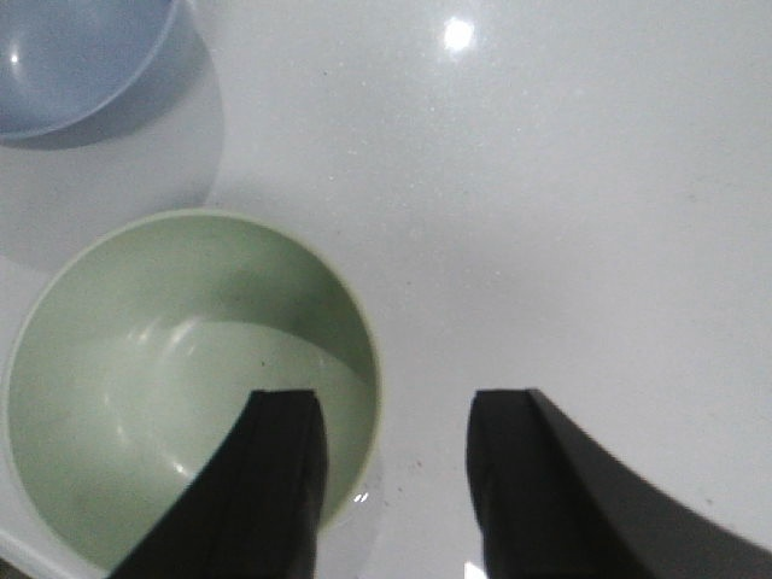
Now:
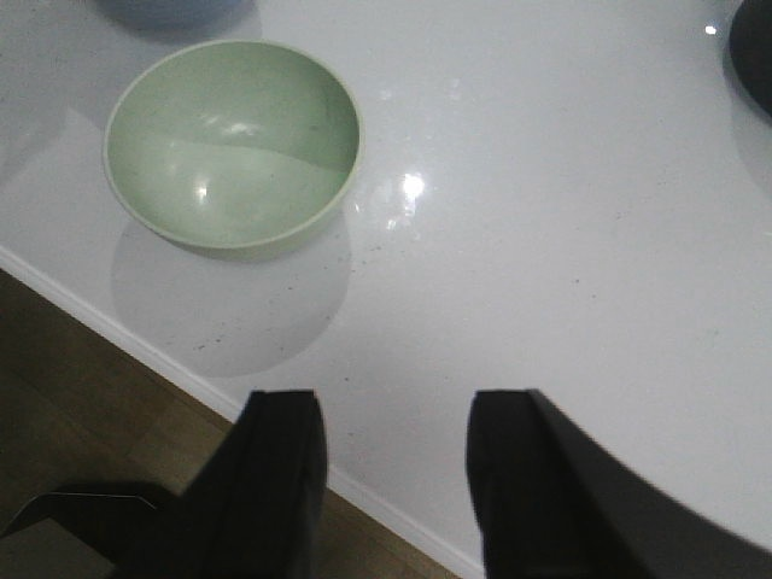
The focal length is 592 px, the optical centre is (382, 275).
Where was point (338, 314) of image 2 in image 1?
[371, 573]
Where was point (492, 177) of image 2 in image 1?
[582, 332]
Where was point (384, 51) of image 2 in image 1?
[410, 117]
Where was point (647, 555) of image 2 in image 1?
on the gripper
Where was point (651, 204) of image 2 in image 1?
out of view
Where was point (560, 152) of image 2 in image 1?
[686, 279]
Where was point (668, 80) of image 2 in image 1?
out of view
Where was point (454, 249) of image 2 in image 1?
hidden
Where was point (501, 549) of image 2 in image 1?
on the gripper
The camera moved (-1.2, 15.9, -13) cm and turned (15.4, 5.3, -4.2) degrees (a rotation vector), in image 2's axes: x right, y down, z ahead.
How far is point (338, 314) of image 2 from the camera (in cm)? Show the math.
Same point in image 1: (371, 573)
Lens distortion: small
With the camera's turn undone = (371, 573) rotated by (-15.4, -5.3, 4.2) degrees = (274, 810)
Disparity in y = 810 − 314 = 496 px
Pixels from centre = 810 − 275 = 535 px
Depth = (focal length × move down − pixels from centre × move ahead) ÷ disparity = (592 × 15.9 − 535 × (-13)) ÷ 496 = (9412.8 − (-6955)) ÷ 496 = 16367.8 ÷ 496 = 33.0 cm
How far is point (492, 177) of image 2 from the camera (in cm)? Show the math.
Same point in image 1: (582, 332)
Lens distortion: small
With the camera's turn undone = (582, 332) rotated by (-15.4, -5.3, 4.2) degrees = (523, 511)
Disparity in y = 511 − 177 = 334 px
Pixels from centre = 511 − 275 = 236 px
Depth = (focal length × move down − pixels from centre × move ahead) ÷ disparity = (592 × 15.9 − 236 × (-13)) ÷ 334 = (9412.8 − (-3068)) ÷ 334 = 12480.8 ÷ 334 = 37.4 cm
